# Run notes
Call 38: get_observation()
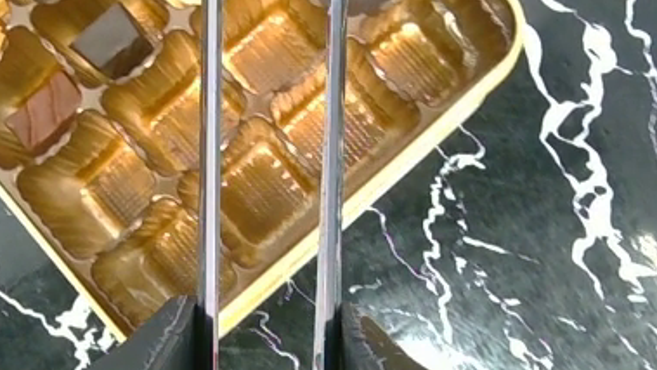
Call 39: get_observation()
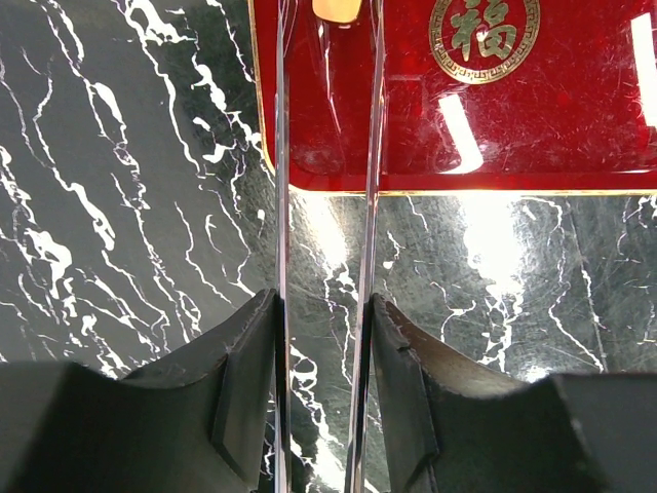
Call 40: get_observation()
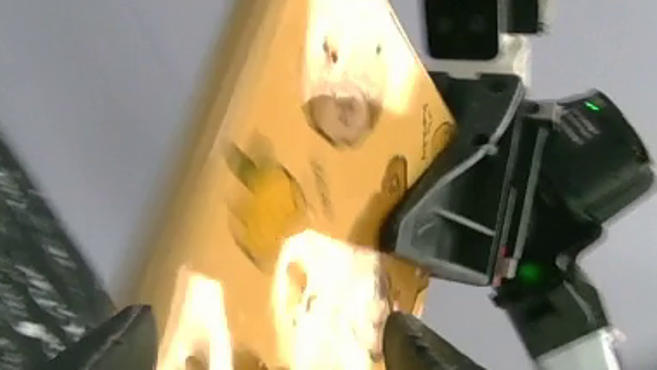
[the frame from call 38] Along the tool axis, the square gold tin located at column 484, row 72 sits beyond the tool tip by 12.9 cm.
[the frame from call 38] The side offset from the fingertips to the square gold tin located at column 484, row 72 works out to 7.8 cm to the right.
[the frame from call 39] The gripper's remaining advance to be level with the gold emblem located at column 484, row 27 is 14.2 cm.
